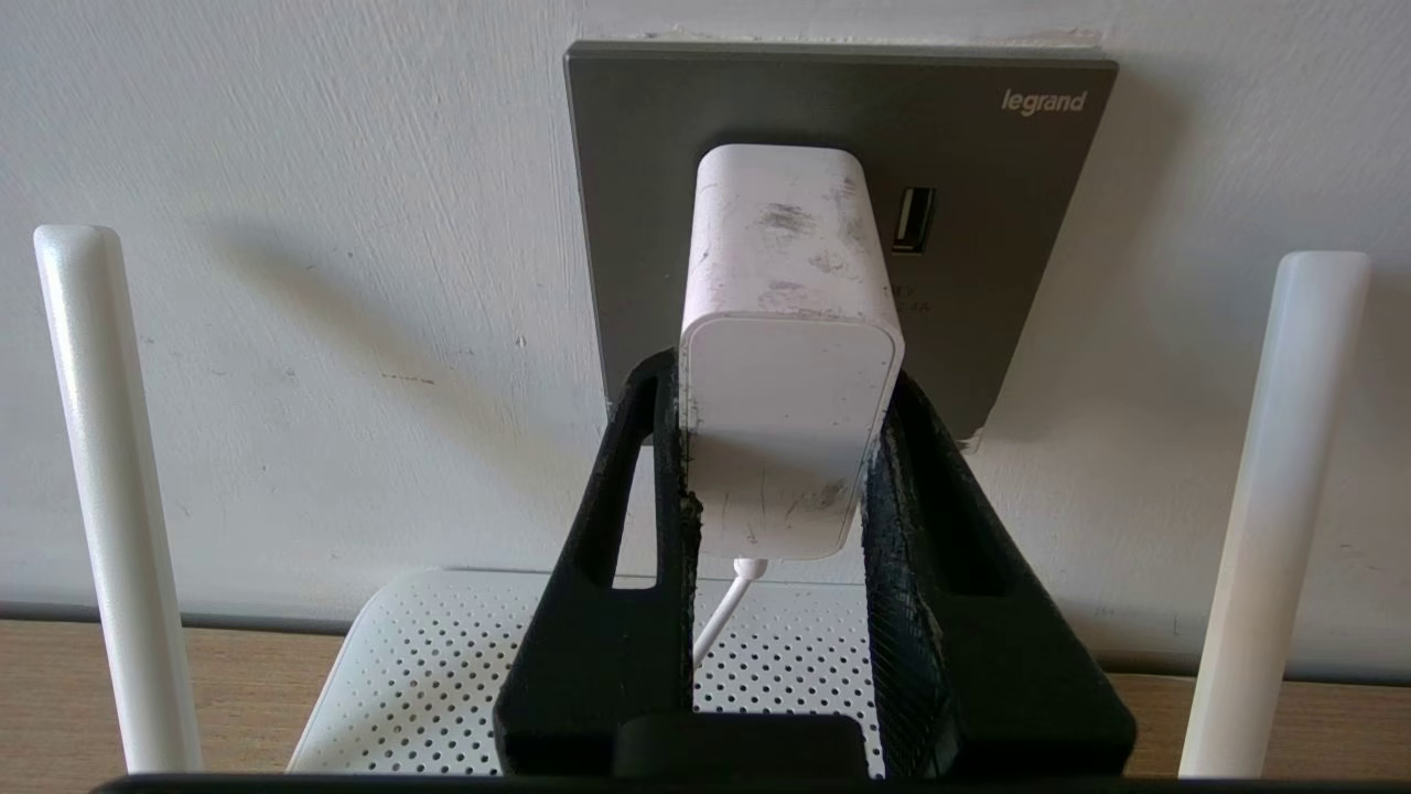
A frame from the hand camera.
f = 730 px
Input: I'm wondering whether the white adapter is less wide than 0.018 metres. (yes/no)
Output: no
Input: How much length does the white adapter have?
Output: My estimate is 0.068 metres.
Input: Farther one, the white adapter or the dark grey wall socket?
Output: Farther: the dark grey wall socket
